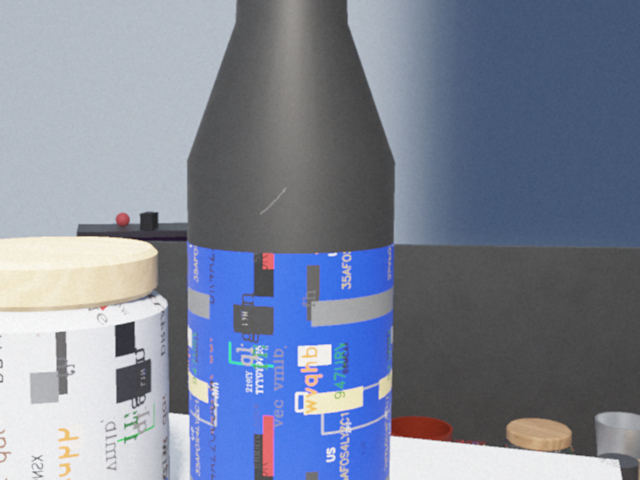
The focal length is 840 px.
Input: Point [617, 418] is how far from the camera?
Output: Close to 1130 mm.
Input: Let me know the depth of point [68, 313].
Output: Maybe 252 mm.
Input: depth of point [329, 217]
Output: About 218 mm from the camera.
Input: Guess how far point [316, 23] is from the lens.
Output: Estimated at 225 mm.
Input: How far off is point [610, 443] from whoever took this picture?
Output: Depth: 1076 mm.
Input: How far back from the lens is point [372, 241]?
Output: Somewhere near 227 mm.
